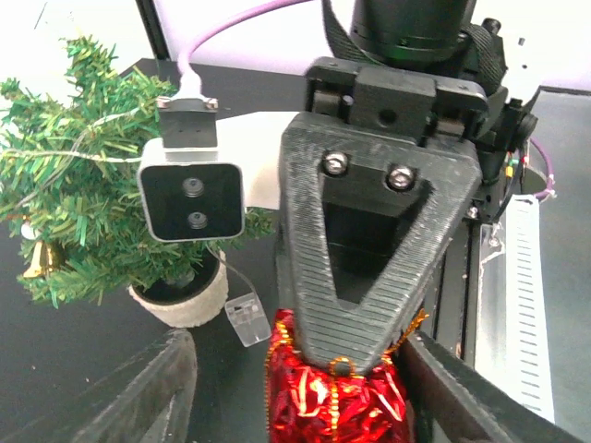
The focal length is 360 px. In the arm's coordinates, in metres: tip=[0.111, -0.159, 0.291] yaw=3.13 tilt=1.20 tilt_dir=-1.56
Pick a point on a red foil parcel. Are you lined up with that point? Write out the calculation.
Red foil parcel: at (315, 405)
Spot straight below the gripper: (298, 349)
Gap right in the image ≈ 0.004 m
Gap up in the image ≈ -0.018 m
Image right, in the arm's axes = (cos(yaw), sin(yaw)) = (cos(3.13), sin(3.13)) = (-1.000, 0.012)
Image up, in the arm's axes = (-sin(yaw), cos(yaw)) = (-0.012, -1.000)
Move = gap right × image right + gap up × image up = 0.004 × (-1.000, 0.012) + (-0.018) × (-0.012, -1.000) = (-0.004, 0.018) m
Goal = tip + move = (0.111, -0.159) + (-0.004, 0.018) = (0.107, -0.141) m
Length of the move = √((-0.004)² + 0.018²) = 0.018 m
Lined up (within 0.02 m)? 0.018 < 0.02, so yes
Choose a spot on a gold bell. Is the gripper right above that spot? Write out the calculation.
Gold bell: at (46, 262)
Spot straight below the gripper: (298, 349)
Gap right in the image ≈ -0.202 m
Gap up in the image ≈ 0.124 m
Image right, in the arm's axes = (cos(yaw), sin(yaw)) = (cos(3.13), sin(3.13)) = (-1.000, 0.012)
Image up, in the arm's axes = (-sin(yaw), cos(yaw)) = (-0.012, -1.000)
Move = gap right × image right + gap up × image up = -0.202 × (-1.000, 0.012) + 0.124 × (-0.012, -1.000) = (0.201, -0.126) m
Goal = tip + move = (0.111, -0.159) + (0.201, -0.126) = (0.312, -0.285) m
Length of the move = √(0.201² + (-0.126)²) = 0.237 m
Lined up (within 0.02 m)? 0.237 ≥ 0.02, so no
